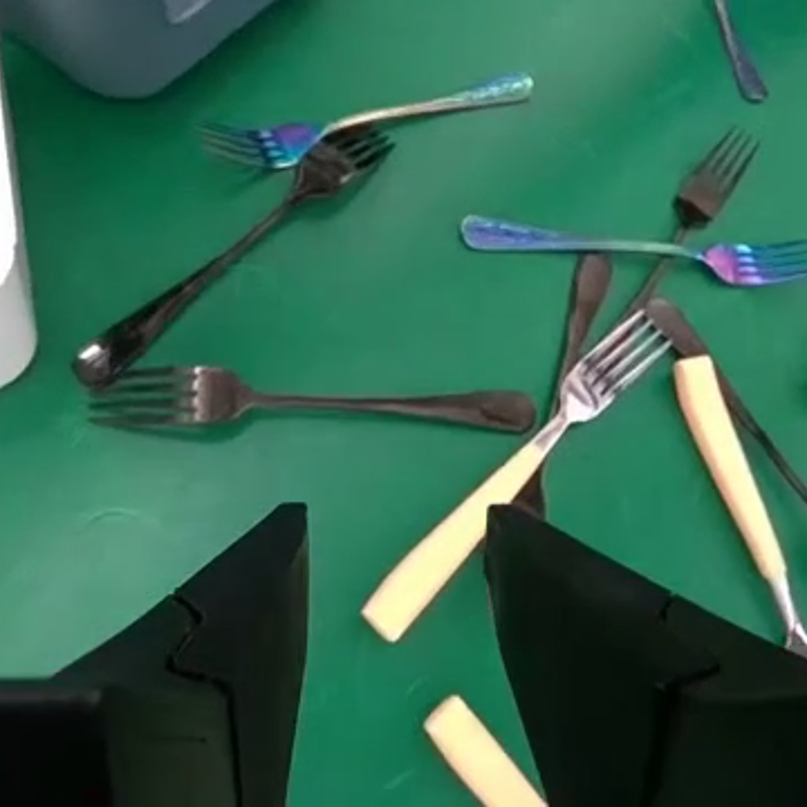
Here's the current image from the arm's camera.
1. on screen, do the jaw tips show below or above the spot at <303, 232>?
Below
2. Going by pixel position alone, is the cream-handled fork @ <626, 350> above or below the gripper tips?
Above
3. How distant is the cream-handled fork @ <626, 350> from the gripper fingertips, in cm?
About 29.9 cm
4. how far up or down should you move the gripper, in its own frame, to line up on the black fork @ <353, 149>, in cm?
Up 5.5 cm
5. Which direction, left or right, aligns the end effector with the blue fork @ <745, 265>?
Right
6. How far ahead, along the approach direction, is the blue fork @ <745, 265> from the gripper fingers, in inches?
About 12.3 in
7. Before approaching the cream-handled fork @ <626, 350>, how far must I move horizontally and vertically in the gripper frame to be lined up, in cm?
Right 13.8 cm / down 4.2 cm
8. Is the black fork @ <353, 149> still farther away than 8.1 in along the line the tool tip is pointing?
Yes
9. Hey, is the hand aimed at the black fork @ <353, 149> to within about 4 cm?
No
